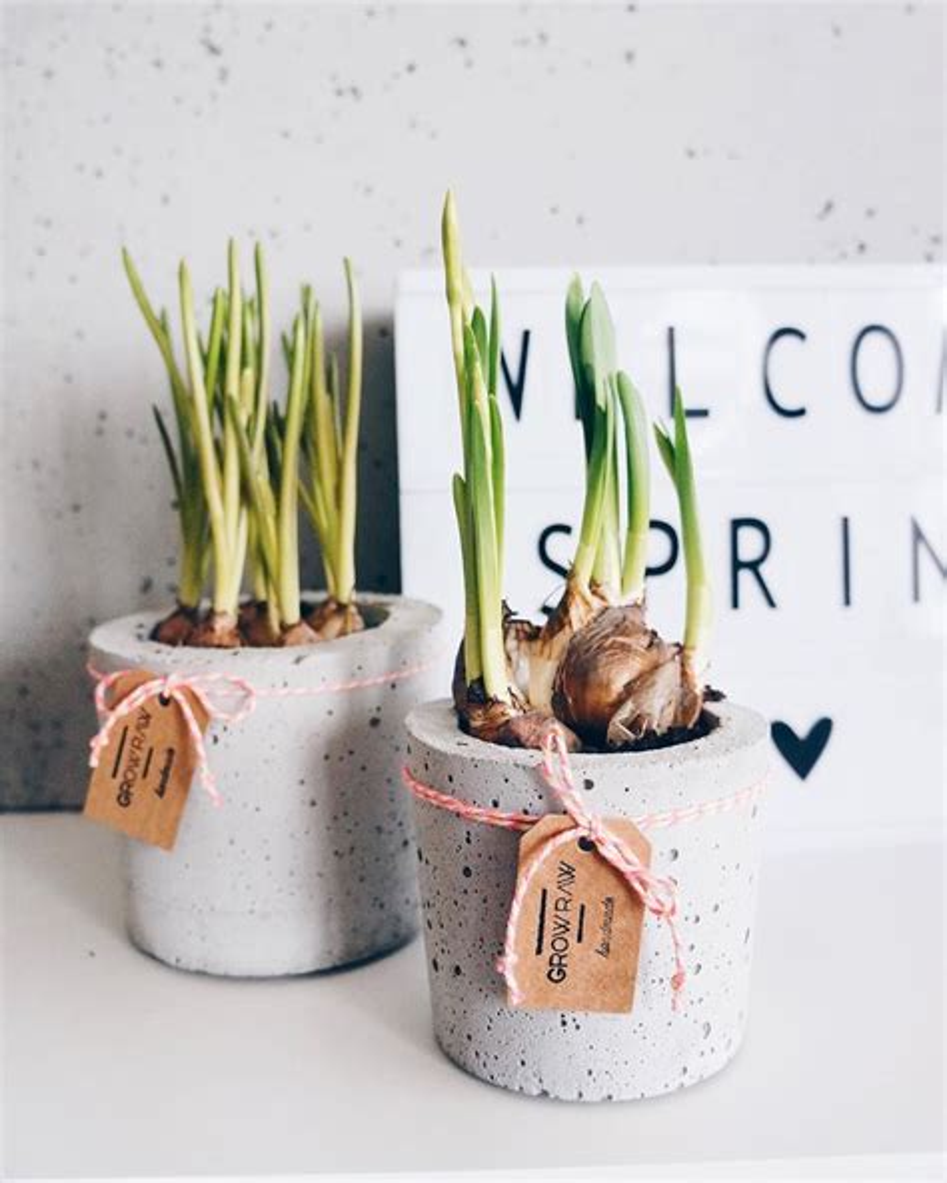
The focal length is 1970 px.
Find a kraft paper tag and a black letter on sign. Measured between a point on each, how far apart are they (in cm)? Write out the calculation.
Kraft paper tag: at (578, 922), depth ≈ 55.0 cm
Black letter on sign: at (748, 562), depth ≈ 77.6 cm
Offset in the image plane ≈ 13.0 cm
Depth offset = 77.6 - 55.0 = 22.6 cm
Total distance = √(offset in the image plane² + depth offset²) = √(13.0² + 22.6²) = 26.1 cm
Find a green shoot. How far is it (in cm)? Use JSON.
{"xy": [478, 470], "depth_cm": 56.8}
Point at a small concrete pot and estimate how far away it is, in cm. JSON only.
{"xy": [676, 854], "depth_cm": 55.8}
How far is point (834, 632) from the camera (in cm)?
78.0
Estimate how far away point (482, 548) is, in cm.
57.8
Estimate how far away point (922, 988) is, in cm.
64.3
